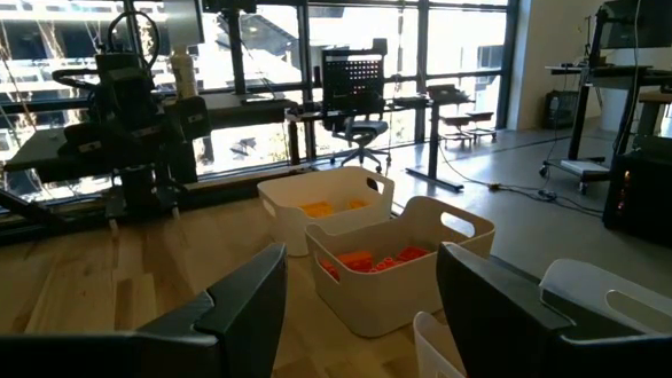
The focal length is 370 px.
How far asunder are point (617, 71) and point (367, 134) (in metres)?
1.962

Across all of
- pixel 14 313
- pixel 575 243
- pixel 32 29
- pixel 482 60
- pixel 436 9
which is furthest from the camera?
pixel 482 60

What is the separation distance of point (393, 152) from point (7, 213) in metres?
3.715

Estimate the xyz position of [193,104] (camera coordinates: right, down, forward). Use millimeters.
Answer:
(-223, -132, 578)

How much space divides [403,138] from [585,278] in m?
4.015

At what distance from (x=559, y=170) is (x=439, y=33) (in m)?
2.011

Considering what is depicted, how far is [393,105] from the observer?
298.4 centimetres

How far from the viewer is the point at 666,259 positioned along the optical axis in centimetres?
211.5

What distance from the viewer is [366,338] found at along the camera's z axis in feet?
1.224

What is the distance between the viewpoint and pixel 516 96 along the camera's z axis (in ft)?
16.300

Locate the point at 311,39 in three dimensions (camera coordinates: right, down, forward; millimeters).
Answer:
(-247, -1494, 3717)

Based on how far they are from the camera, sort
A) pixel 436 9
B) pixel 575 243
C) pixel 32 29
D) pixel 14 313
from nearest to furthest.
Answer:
pixel 14 313 → pixel 575 243 → pixel 32 29 → pixel 436 9

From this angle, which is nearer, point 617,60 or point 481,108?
point 617,60

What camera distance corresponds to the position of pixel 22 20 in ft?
8.366

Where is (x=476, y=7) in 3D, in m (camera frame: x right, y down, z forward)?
(1.672, -2.165, 4.445)

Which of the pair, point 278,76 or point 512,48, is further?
point 512,48

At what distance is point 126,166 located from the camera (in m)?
0.526

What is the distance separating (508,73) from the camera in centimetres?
496.0

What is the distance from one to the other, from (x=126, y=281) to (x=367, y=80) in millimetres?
2505

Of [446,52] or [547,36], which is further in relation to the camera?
[547,36]

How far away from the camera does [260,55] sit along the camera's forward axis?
347.0 centimetres

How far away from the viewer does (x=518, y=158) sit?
4.113m

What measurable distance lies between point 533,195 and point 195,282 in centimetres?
320.1
